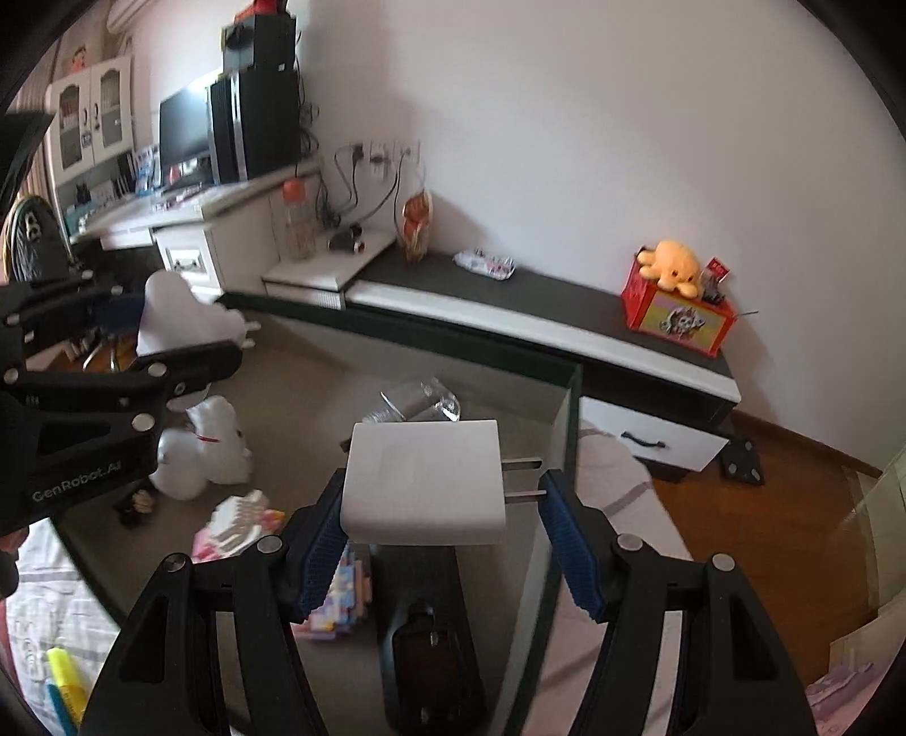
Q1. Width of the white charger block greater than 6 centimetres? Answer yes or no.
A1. no

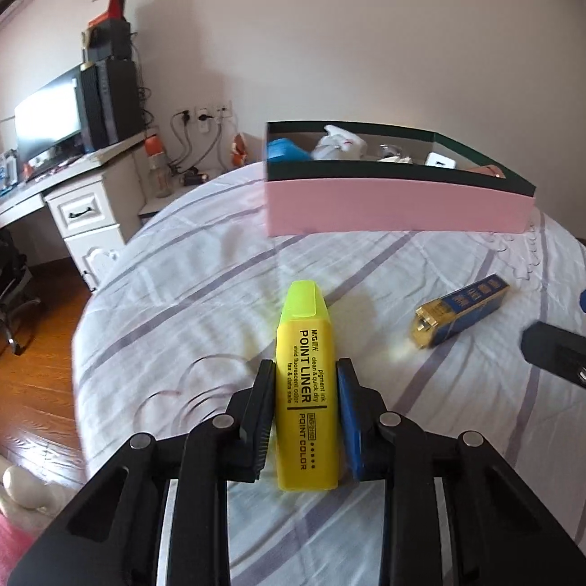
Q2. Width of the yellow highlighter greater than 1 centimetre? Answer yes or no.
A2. yes

